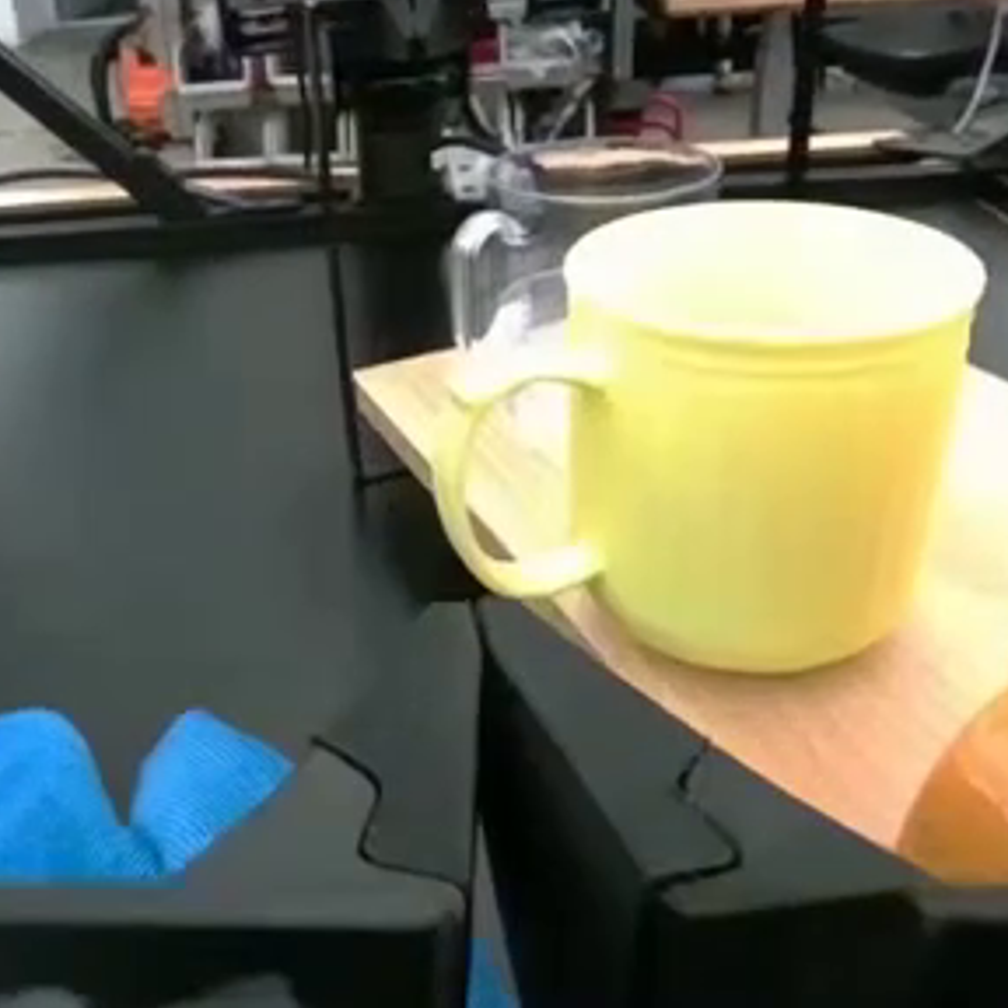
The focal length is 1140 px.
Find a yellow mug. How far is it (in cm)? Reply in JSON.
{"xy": [761, 358], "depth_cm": 20.2}
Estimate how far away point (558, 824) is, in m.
0.07
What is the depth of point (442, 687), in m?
0.08
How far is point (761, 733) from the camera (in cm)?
23.3
